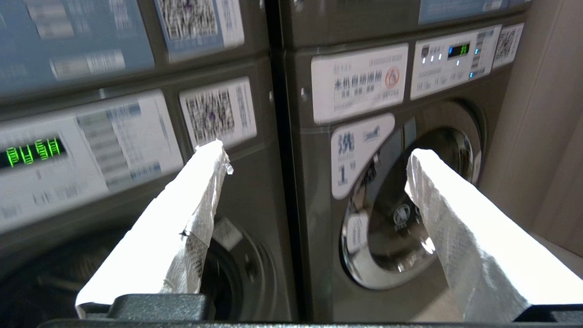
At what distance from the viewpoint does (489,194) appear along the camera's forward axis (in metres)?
1.015

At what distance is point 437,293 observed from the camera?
3.608ft

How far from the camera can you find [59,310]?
1.382ft

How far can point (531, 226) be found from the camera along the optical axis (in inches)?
52.02
